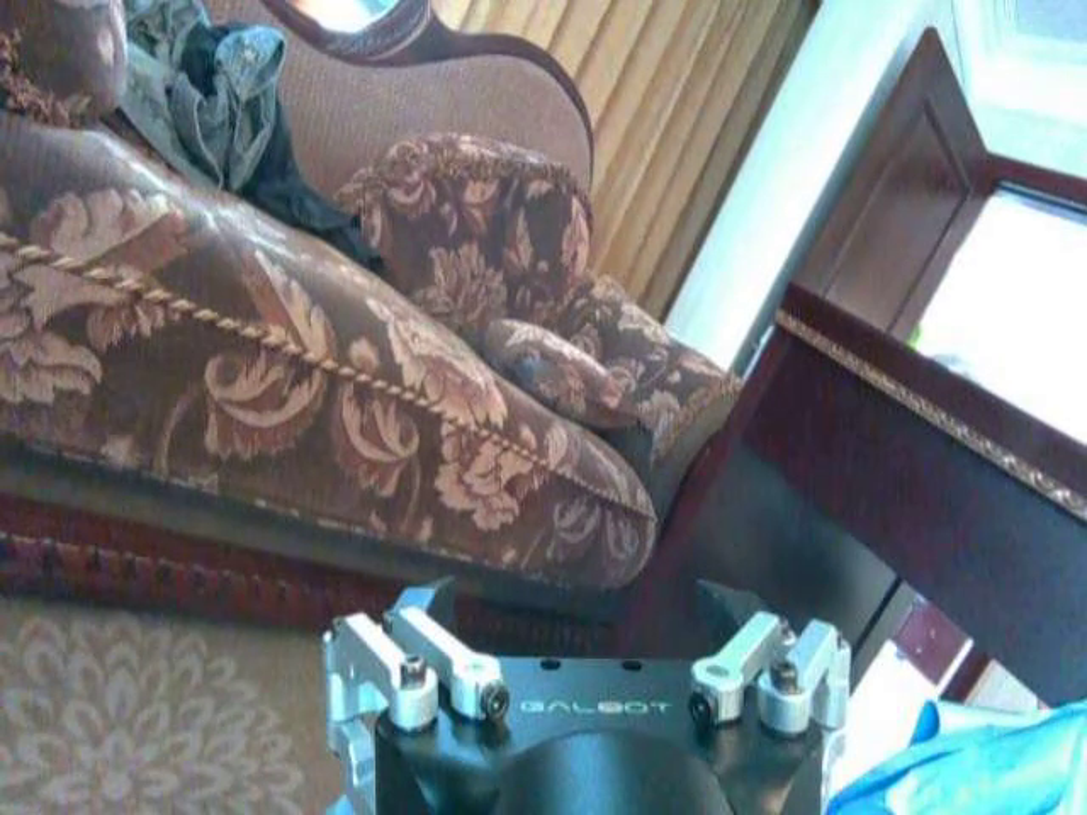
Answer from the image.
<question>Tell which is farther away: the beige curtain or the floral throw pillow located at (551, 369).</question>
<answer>The beige curtain</answer>
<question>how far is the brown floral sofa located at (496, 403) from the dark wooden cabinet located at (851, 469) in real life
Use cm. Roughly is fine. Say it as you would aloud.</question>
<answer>Fifty-five centimetres</answer>
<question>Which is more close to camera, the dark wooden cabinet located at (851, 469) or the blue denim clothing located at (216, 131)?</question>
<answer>The dark wooden cabinet</answer>
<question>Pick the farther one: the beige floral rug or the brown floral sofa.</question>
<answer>The brown floral sofa</answer>
